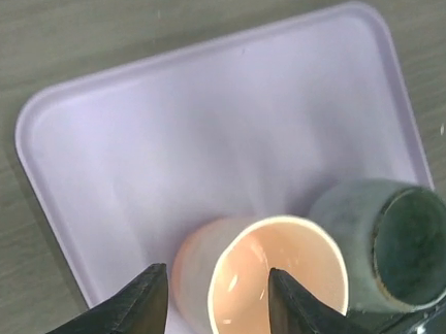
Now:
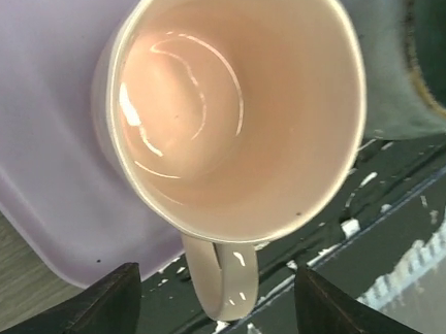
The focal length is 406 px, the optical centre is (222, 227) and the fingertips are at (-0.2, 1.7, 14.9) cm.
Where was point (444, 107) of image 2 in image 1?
[396, 299]
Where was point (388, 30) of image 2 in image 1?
[362, 253]
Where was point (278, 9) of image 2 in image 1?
[299, 241]
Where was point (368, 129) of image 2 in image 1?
[350, 304]
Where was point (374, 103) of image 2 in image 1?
[354, 291]
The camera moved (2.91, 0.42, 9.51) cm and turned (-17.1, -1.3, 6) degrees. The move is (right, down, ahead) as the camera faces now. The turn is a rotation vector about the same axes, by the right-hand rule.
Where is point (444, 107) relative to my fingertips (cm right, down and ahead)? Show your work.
In image 1: (396, 299)
Lens distortion: small
Without the rotation = (396, 299) rotated by (17.1, 1.3, -6) degrees = (407, 158)
Disparity in y = 158 - 107 = 51 px
Pixels from centre = 158 - 227 = -69 px
Depth = (focal length * move down - pixels from centre * move ahead) / disparity = (406 * 0.42 - (-69) * 9.51) / 51 = (170.52 - (-656.19)) / 51 = 826.71 / 51 = 16.2 cm
Right of the camera = (x - centre x) * depth / focal length = (444 - 222) * 16.2 / 406 = 8.9 cm
Down from the camera = (y - centre y) * depth / focal length = (107 - 227) * 16.2 / 406 = -4.8 cm
From the fingertips = (right, down, depth) - fingertips = (8.9, -4.8, 16.2) - (-0.2, 1.7, 14.9) = (9.1, -6.5, 1.3) cm
If I closed now, would that point be between the fingertips? no
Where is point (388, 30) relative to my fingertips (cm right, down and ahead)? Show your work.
In image 1: (362, 253)
Lens distortion: small
Without the rotation = (362, 253) rotated by (17.1, 1.3, -6) degrees = (373, 114)
Disparity in y = 114 - 30 = 84 px
Pixels from centre = 114 - 227 = -113 px
Depth = (focal length * move down - pixels from centre * move ahead) / disparity = (406 * 0.42 - (-113) * 9.51) / 84 = (170.52 - (-1074.63)) / 84 = 1245.15 / 84 = 14.8 cm
Right of the camera = (x - centre x) * depth / focal length = (388 - 222) * 14.8 / 406 = 6.1 cm
Down from the camera = (y - centre y) * depth / focal length = (30 - 227) * 14.8 / 406 = -7.2 cm
From the fingertips = (right, down, depth) - fingertips = (6.1, -7.2, 14.8) - (-0.2, 1.7, 14.9) = (6.3, -8.9, -0.1) cm
If I closed now, would that point be between the fingertips? no
